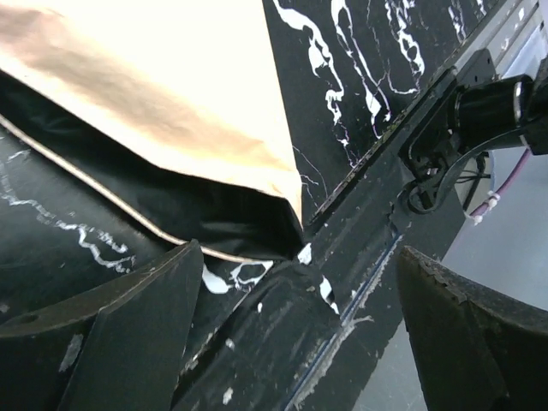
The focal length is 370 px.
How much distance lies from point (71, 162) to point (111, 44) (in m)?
0.057

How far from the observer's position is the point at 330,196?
0.253 meters

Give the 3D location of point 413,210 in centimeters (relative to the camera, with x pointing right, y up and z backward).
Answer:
(11.8, -0.4, -30.4)

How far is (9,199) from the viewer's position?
0.493ft

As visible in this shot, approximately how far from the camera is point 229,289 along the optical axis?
0.674ft

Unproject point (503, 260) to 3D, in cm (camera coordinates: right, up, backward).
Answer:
(27.5, -6.6, -42.1)

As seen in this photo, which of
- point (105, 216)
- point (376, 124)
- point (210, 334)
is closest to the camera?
point (105, 216)

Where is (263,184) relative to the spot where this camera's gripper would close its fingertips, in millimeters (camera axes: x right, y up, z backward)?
(-14, 29, -26)

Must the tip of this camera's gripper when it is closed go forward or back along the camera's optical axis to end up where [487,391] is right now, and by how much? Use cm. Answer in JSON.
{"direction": "back", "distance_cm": 7.5}

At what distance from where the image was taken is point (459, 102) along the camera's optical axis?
32.8 cm

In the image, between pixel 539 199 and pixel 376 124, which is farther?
pixel 539 199

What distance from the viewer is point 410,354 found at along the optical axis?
11.96 inches

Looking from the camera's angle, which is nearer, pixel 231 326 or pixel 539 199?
pixel 231 326

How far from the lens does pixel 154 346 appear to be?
0.108 metres

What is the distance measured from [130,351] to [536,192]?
0.565 meters

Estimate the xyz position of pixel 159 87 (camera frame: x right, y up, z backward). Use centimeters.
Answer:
(-4.2, 4.4, -14.1)

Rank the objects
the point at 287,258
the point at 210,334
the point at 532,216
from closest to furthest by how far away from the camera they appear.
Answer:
the point at 210,334 → the point at 287,258 → the point at 532,216

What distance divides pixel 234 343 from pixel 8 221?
0.122m

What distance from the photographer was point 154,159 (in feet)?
0.508

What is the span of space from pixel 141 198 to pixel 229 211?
45 millimetres

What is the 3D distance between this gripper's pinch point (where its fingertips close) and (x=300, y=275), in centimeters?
9.2

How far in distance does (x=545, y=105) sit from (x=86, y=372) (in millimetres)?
326

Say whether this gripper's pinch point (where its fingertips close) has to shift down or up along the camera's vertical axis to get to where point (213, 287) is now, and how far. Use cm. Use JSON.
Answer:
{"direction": "down", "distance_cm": 2.5}

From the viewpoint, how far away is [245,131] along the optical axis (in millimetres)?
162

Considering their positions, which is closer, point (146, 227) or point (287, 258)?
point (146, 227)

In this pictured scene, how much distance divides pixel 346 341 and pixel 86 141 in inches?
8.03

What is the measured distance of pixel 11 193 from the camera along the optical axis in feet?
0.495
